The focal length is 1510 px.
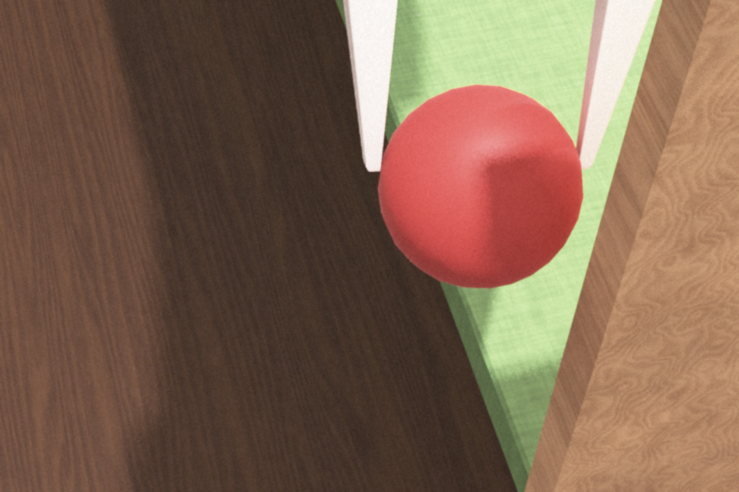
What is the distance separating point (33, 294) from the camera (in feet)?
5.749

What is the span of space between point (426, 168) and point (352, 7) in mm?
58

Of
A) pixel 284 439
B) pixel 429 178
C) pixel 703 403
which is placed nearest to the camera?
pixel 429 178

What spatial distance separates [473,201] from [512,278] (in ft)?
0.121

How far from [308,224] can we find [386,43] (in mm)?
1337

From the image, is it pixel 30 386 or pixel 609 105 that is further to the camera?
pixel 30 386

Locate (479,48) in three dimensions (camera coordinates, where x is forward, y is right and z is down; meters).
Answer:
(0.794, 0.058, -0.104)

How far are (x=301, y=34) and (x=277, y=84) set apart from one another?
0.091 metres

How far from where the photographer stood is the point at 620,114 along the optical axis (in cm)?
77.2

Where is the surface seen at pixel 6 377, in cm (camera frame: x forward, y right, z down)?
(168.9, -40.7, 14.8)

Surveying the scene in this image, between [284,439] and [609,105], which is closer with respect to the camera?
[609,105]

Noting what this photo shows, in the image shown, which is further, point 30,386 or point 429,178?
point 30,386

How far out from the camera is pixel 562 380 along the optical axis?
543 mm

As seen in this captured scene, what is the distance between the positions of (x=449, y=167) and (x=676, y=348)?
101 mm

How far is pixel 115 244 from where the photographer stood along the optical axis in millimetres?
1795

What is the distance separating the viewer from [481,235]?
0.492 meters

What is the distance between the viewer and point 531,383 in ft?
2.237

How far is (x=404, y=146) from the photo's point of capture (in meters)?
0.501

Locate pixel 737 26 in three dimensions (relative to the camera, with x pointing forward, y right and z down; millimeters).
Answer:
(369, 90, -54)

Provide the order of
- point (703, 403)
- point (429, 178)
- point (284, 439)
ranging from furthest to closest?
point (284, 439) → point (703, 403) → point (429, 178)

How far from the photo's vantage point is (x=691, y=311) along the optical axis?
490 mm

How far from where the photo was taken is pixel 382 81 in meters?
0.494

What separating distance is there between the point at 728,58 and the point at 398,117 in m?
0.395
